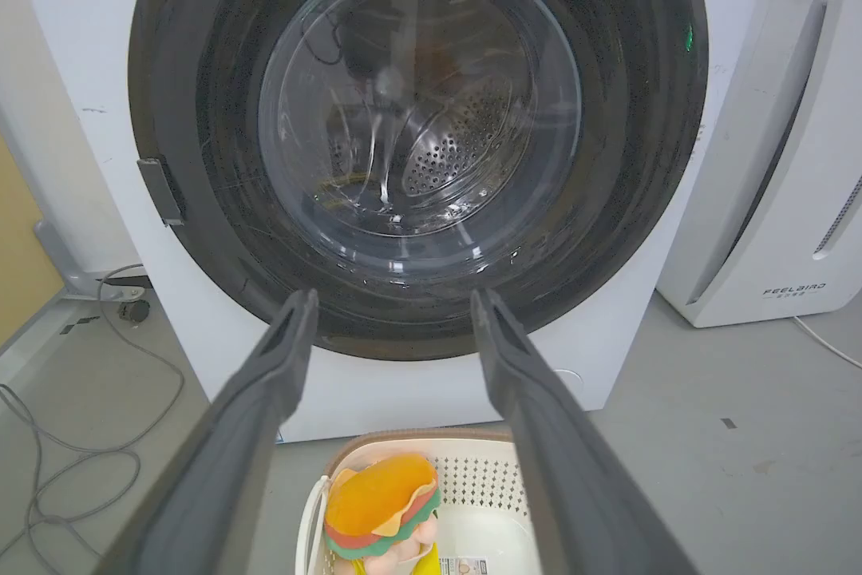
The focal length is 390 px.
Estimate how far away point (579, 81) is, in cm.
34.3
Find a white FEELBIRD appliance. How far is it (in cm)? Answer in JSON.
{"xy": [797, 159], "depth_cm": 56.1}
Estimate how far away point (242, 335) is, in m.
0.478
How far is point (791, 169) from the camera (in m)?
0.571
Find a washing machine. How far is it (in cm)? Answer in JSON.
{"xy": [96, 88], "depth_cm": 31.8}
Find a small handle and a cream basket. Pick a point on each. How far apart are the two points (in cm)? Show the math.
Small handle: pixel (161, 189), depth ≈ 33.5 cm
Cream basket: pixel (486, 470), depth ≈ 49.9 cm
Gap across the image ≈ 45.5 cm
Depth gap = 49.9 - 33.5 = 16.4 cm
Total distance = √(gap across the image² + depth gap²) = √(45.5² + 16.4²) = 48.4 cm
